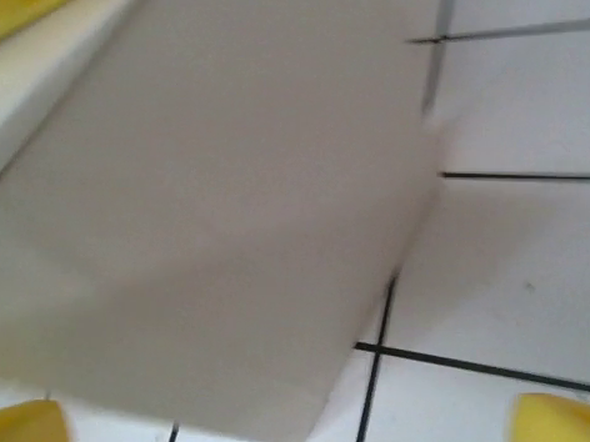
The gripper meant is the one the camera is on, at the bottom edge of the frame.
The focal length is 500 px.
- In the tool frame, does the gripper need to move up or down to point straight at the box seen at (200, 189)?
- Up.
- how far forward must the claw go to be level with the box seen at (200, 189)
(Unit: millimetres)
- 47 mm.
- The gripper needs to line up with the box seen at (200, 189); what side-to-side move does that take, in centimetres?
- Left by 2.1 cm.
